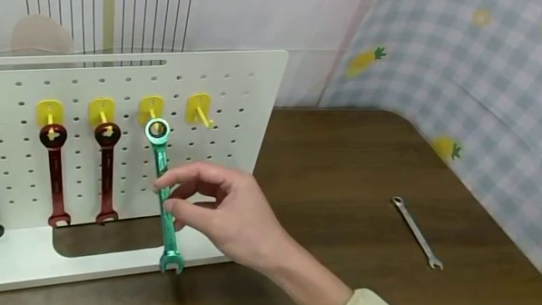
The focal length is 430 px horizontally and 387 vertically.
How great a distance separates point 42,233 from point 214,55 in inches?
12.65

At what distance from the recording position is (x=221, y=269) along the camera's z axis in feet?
1.84

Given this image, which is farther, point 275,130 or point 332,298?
point 275,130

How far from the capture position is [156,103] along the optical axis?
1.436 ft

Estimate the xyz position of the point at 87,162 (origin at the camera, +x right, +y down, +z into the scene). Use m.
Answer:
(-0.203, 0.015, 0.463)

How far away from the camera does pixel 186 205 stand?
407mm

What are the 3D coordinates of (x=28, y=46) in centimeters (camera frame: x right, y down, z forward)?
(-35.6, -17.1, 57.1)

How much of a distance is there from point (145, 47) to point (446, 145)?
535 mm

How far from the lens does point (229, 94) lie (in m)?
0.47

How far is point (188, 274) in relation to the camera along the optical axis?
0.54m

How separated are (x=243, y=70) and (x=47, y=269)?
330 millimetres

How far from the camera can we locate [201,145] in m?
0.51

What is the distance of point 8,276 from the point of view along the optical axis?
17.77 inches

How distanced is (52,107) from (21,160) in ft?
0.29

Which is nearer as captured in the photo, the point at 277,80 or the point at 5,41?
the point at 277,80

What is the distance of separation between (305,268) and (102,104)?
0.25 m

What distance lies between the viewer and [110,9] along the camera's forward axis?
0.58m

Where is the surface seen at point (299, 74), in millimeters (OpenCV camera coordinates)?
(53, -160, 822)

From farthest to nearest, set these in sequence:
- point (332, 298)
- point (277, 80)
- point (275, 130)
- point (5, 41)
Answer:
point (275, 130) → point (5, 41) → point (277, 80) → point (332, 298)

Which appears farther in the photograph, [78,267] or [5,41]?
[5,41]

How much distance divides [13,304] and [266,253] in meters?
0.28

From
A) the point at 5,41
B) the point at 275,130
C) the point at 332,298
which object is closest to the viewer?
the point at 332,298

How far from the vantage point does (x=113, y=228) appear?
54.0cm
